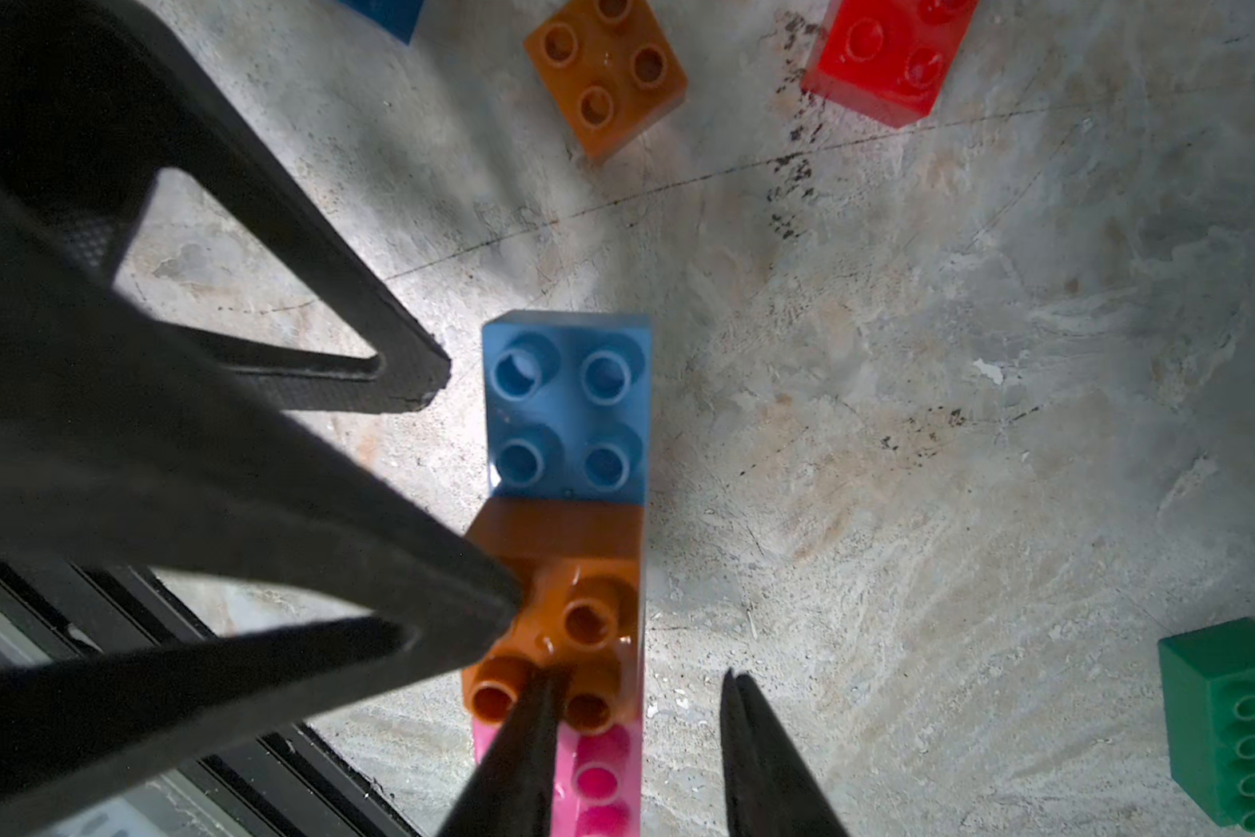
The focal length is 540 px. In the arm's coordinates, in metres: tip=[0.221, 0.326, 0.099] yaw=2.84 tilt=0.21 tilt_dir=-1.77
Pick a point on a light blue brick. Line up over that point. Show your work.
Light blue brick: at (566, 405)
Spot straight below the gripper: (626, 706)
Offset right in the image ≈ -0.011 m
Offset up in the image ≈ 0.047 m
Image right, in the arm's axes = (cos(yaw), sin(yaw)) = (cos(2.84), sin(2.84)) = (-0.955, 0.297)
Image up, in the arm's axes = (-sin(yaw), cos(yaw)) = (-0.297, -0.955)
Move = offset right × image right + offset up × image up = -0.011 × (-0.955, 0.297) + 0.047 × (-0.297, -0.955) = (-0.003, -0.048) m
Goal = tip + move = (0.221, 0.326) + (-0.003, -0.048) = (0.218, 0.278) m
Length of the move = √((-0.003)² + (-0.048)²) = 0.048 m
Lined up before the move (within 0.02 m)? 0.048 ≥ 0.02, so no
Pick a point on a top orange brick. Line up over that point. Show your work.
Top orange brick: at (577, 579)
Spot straight below the gripper: (626, 706)
Offset right in the image ≈ -0.008 m
Offset up in the image ≈ 0.025 m
Image right, in the arm's axes = (cos(yaw), sin(yaw)) = (cos(2.84), sin(2.84)) = (-0.955, 0.297)
Image up, in the arm's axes = (-sin(yaw), cos(yaw)) = (-0.297, -0.955)
Move = offset right × image right + offset up × image up = -0.008 × (-0.955, 0.297) + 0.025 × (-0.297, -0.955) = (0.000, -0.026) m
Goal = tip + move = (0.221, 0.326) + (0.000, -0.026) = (0.221, 0.300) m
Length of the move = √(0.000² + (-0.026)²) = 0.026 m
Lined up before the move (within 0.02 m)? 0.026 ≥ 0.02, so no
